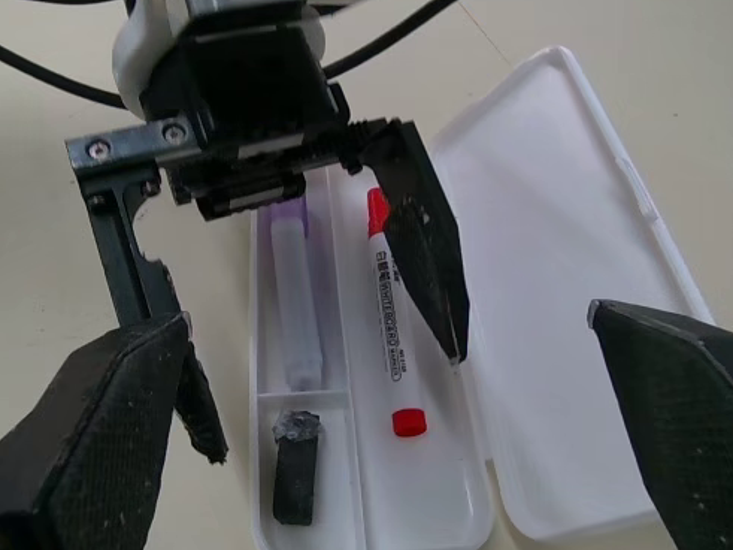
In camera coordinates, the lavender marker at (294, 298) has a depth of 26 cm.
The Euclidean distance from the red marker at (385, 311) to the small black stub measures 9 cm.
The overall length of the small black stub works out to 4 cm.
